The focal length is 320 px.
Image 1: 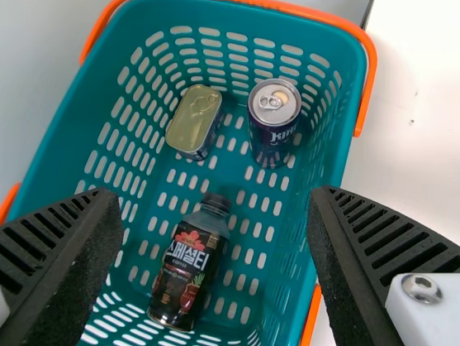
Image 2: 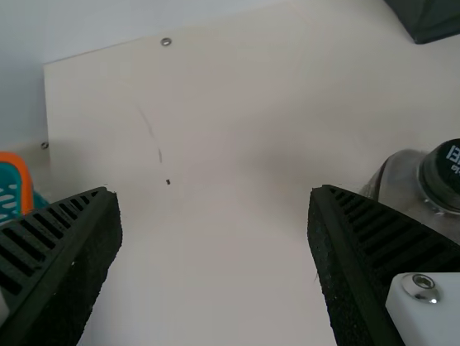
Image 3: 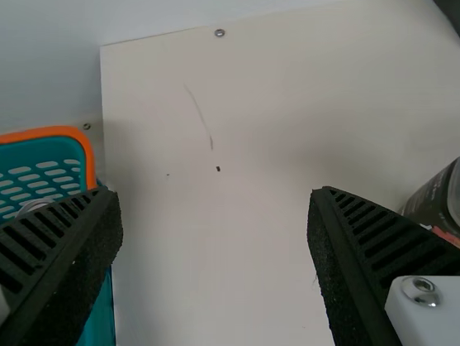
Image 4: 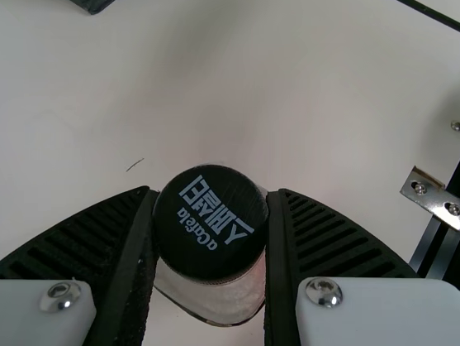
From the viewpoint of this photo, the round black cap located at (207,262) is 105 mm away.
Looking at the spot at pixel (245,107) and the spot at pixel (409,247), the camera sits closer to the spot at pixel (409,247).
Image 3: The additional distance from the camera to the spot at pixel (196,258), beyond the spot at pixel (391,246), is 250 mm.
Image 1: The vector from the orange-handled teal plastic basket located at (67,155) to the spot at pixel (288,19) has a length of 263 mm.
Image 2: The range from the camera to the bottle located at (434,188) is 179 mm.
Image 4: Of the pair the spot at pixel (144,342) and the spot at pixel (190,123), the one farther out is the spot at pixel (190,123).
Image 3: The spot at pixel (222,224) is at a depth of 346 mm.
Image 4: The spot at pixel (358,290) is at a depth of 68 mm.
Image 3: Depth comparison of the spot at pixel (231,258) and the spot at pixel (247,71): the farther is the spot at pixel (247,71).
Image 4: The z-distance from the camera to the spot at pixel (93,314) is 70 mm.
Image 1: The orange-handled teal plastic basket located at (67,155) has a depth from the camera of 314 mm.
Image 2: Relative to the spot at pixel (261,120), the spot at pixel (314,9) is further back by 64 mm.
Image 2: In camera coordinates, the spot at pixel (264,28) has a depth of 442 mm.
